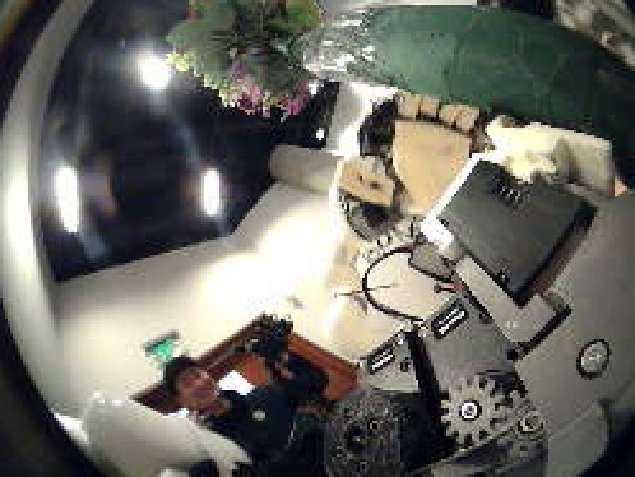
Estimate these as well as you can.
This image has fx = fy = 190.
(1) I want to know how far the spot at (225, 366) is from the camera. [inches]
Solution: 54.4in
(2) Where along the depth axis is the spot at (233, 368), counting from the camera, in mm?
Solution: 1403mm
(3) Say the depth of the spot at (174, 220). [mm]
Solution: 2370mm
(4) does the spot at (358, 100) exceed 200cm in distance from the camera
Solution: yes
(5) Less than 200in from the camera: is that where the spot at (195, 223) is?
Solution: yes
